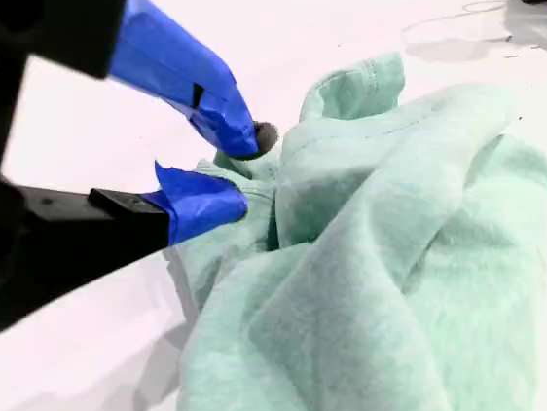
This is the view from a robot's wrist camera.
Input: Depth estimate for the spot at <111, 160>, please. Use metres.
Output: 0.21 metres.
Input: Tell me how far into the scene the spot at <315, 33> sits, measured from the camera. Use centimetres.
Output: 32 centimetres.
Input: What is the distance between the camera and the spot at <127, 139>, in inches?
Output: 9 inches.
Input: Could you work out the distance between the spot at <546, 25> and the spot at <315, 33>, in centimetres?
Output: 16 centimetres.
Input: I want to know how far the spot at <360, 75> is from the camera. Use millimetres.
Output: 150 millimetres.
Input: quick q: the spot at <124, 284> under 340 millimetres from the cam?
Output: Yes.
